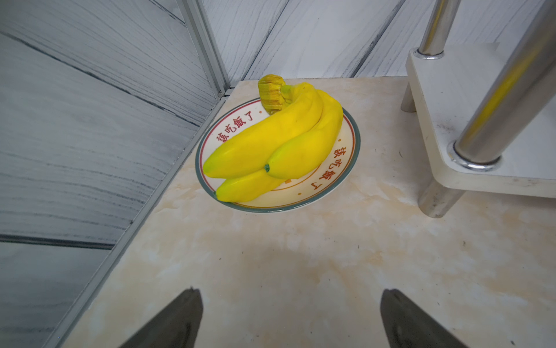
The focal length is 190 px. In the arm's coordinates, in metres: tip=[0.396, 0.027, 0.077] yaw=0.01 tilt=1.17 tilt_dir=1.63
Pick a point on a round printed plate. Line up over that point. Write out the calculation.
Round printed plate: pixel (298, 192)
Going straight down, the gripper lands at: (294, 317)
Offset right in the image: about 0.008 m
Offset up in the image: about 0.099 m
Image right, in the arm's axes = (cos(yaw), sin(yaw)) = (cos(0.01), sin(0.01)) = (1.000, 0.010)
Image up, in the arm's axes = (-sin(yaw), cos(yaw)) = (-0.010, 1.000)
Move = offset right * image right + offset up * image up = 0.008 * (1.000, 0.010) + 0.099 * (-0.010, 1.000) = (0.007, 0.099) m
Target = tip + move = (0.396, 0.027) + (0.007, 0.099) = (0.403, 0.126) m
Length of the move = sqrt(0.007^2 + 0.099^2) = 0.099 m
Lined up before moving (within 0.02 m)? 0.099 >= 0.02, so no
